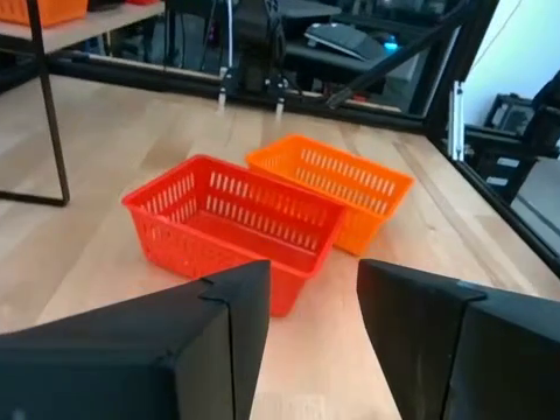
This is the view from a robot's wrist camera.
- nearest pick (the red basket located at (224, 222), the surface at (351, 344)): surface at (351, 344)
